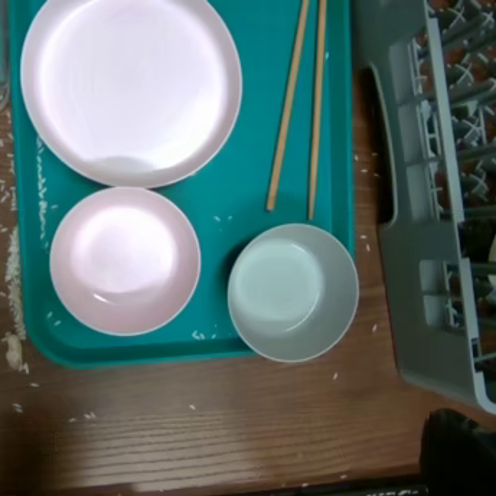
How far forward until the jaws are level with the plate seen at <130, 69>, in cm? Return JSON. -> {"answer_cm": 37.1}
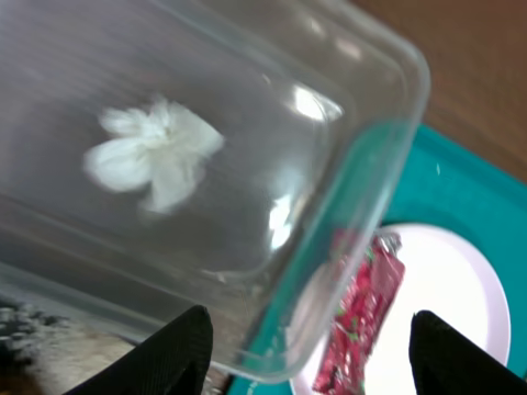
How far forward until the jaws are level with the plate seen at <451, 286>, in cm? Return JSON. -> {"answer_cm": 16.4}
